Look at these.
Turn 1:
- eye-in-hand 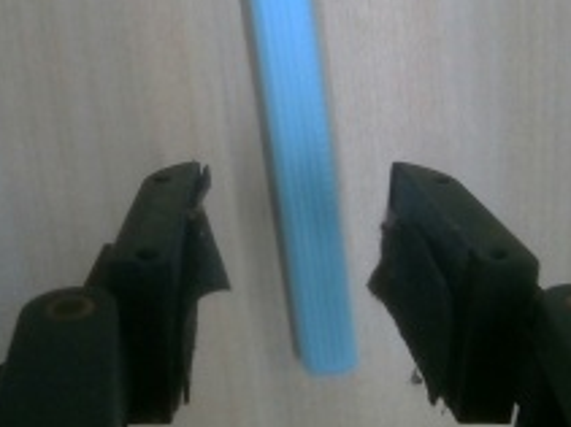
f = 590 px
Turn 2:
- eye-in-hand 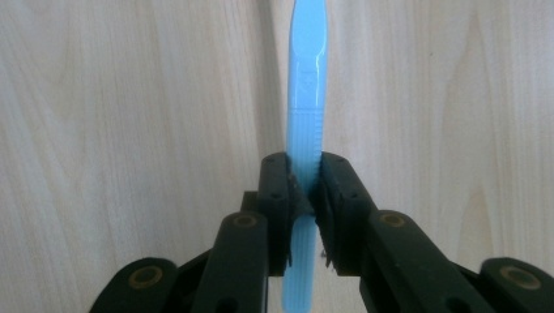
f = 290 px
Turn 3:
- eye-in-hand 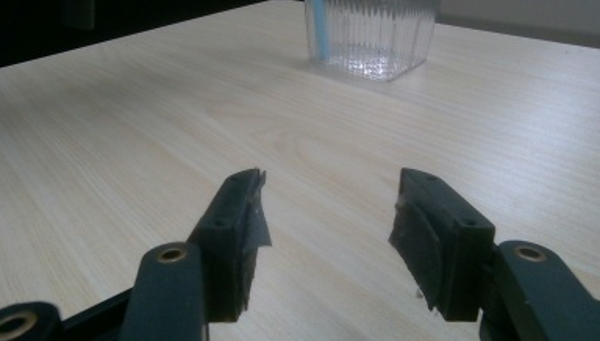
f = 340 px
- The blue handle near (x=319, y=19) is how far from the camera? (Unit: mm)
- 322 millimetres
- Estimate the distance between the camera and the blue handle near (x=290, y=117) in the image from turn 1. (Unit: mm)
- 127 millimetres
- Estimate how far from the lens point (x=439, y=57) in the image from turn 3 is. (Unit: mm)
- 362 millimetres
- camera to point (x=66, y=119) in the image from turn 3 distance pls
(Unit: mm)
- 277 millimetres
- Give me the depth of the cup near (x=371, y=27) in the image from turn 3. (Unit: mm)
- 292 millimetres
